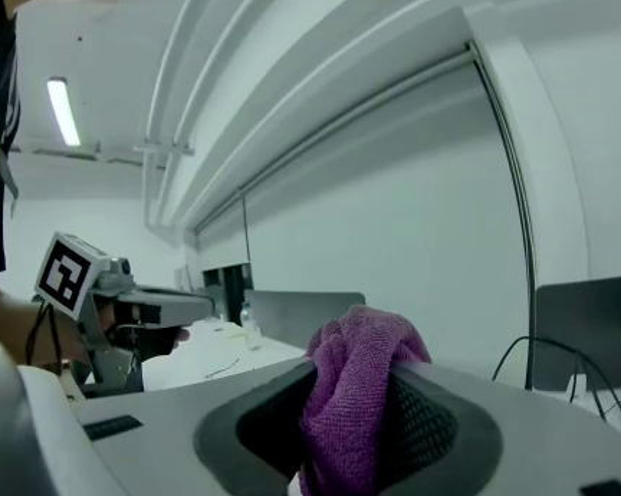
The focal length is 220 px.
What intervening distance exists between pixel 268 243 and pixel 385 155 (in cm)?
97.5

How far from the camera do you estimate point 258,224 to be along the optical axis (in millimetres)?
1588

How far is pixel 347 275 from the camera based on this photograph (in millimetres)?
985

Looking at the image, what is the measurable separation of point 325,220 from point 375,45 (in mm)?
766

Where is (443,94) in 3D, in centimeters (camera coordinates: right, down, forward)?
(45.0, -55.7, 58.2)

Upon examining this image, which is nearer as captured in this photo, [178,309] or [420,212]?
[178,309]

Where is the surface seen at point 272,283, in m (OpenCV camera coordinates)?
(-0.264, 0.245, 1.497)

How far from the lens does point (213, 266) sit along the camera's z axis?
2.472m

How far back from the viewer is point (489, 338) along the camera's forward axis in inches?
21.02

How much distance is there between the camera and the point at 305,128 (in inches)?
40.61

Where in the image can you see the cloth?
(351, 433)

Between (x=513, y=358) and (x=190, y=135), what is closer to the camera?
(x=513, y=358)

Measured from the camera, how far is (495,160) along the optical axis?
19.41 inches

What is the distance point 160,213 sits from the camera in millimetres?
2706

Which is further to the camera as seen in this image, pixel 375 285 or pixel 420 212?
pixel 375 285

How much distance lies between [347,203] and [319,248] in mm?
280

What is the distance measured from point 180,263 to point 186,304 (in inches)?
132.93

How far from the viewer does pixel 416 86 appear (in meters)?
0.650
